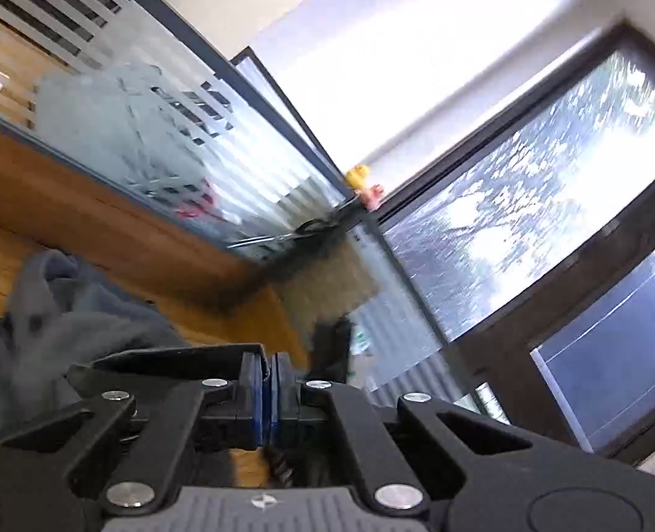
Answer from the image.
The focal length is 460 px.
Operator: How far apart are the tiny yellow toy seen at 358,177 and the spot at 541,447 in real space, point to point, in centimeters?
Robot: approx. 79.6 centimeters
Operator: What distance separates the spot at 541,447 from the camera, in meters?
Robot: approx. 0.069 meters
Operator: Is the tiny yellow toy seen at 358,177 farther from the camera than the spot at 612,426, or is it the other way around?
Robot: the spot at 612,426
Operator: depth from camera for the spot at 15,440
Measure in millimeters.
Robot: approx. 62 millimeters
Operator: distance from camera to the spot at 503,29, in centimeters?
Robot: approx. 160.2 centimeters
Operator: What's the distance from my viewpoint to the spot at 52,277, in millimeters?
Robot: approx. 492 millimeters
